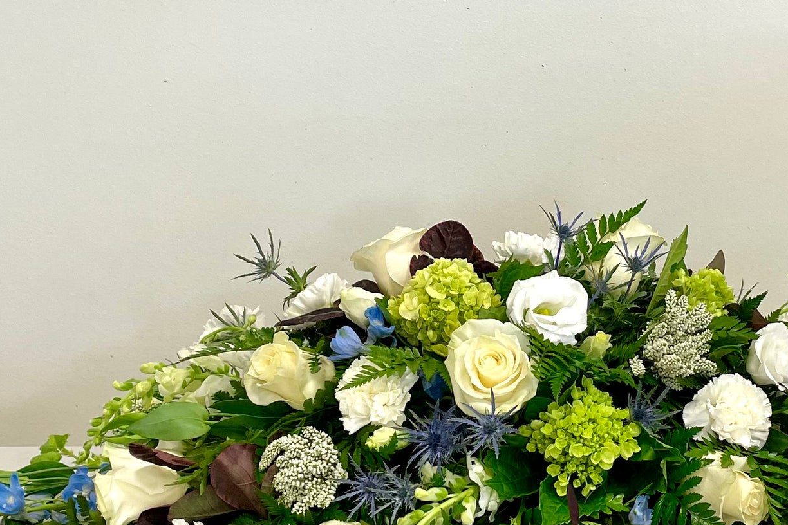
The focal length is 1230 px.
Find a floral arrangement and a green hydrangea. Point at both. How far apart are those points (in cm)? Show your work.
Floral arrangement: at (541, 494), depth ≈ 92.4 cm
Green hydrangea: at (582, 437), depth ≈ 90.1 cm
Difference across the image ≈ 5.3 cm
Depth difference = 92.4 − 90.1 = 2.3 cm
Total distance = √(difference across the image² + depth difference²) = √(5.3² + 2.3²) = 5.8 cm
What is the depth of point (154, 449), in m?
1.01
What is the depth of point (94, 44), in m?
1.31
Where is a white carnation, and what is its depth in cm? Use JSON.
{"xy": [730, 411], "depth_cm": 94.1}
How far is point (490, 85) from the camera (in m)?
1.32
